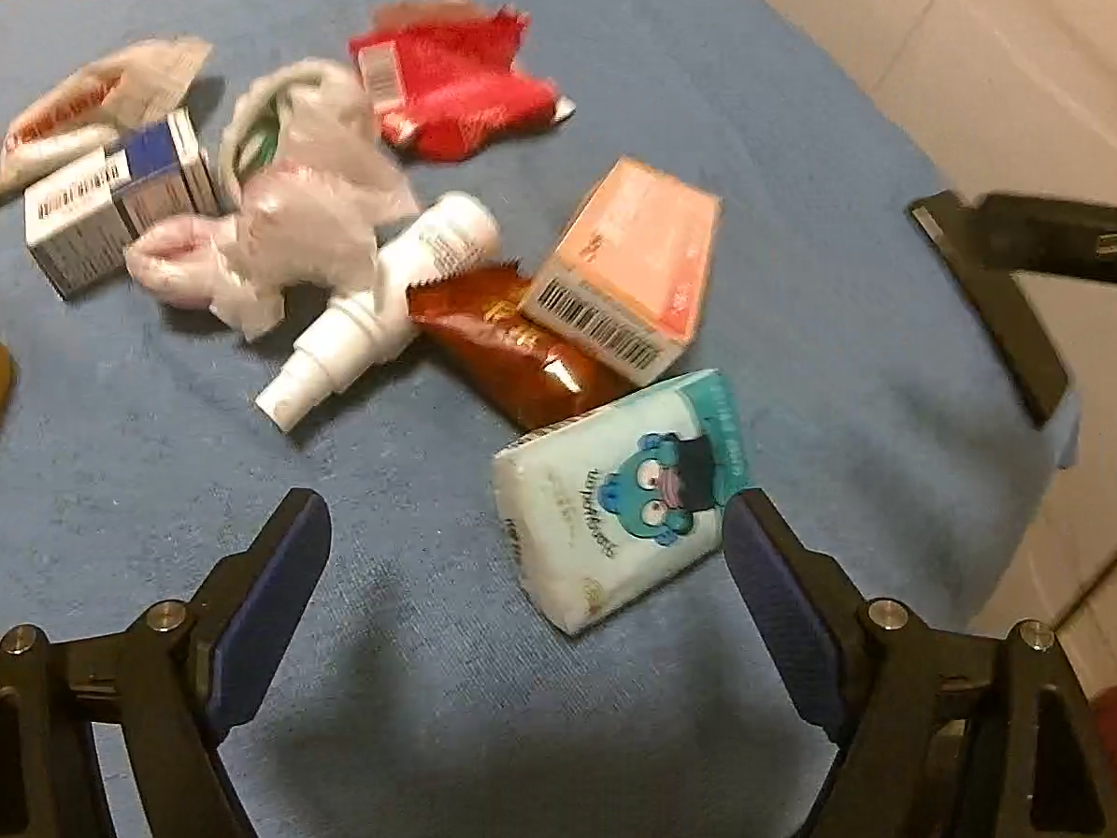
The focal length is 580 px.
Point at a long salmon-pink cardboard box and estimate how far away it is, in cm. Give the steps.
Position in the image: (639, 261)
Edge pixels: (569, 225), (703, 308)
Apparent span = √((703 − 569)² + (308 − 225)²) = 158 px
Real span ≈ 4.7 cm
Distance = focal length × real span ÷ apparent span = 580 × 4.7 ÷ 158 = 17.3 cm
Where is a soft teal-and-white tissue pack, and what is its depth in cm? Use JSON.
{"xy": [621, 495], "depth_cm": 14.0}
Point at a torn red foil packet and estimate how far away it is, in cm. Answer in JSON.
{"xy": [452, 83], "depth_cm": 25.3}
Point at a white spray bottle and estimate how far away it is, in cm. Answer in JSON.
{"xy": [382, 308], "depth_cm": 16.6}
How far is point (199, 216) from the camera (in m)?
0.188
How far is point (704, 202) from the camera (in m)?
0.223
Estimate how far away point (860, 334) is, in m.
0.234
